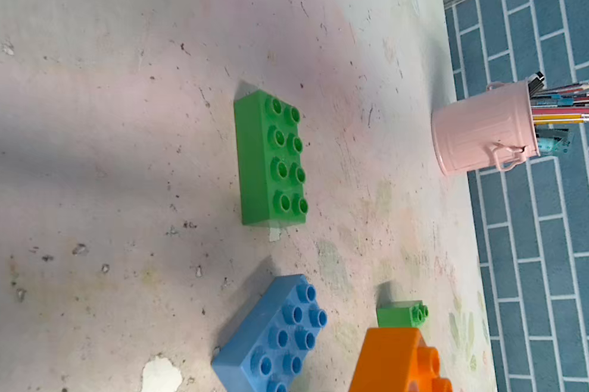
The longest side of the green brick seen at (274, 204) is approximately 2.6 inches.
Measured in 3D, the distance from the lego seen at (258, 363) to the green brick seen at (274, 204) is 2.8 inches.
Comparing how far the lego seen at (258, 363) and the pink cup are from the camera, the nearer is the lego.
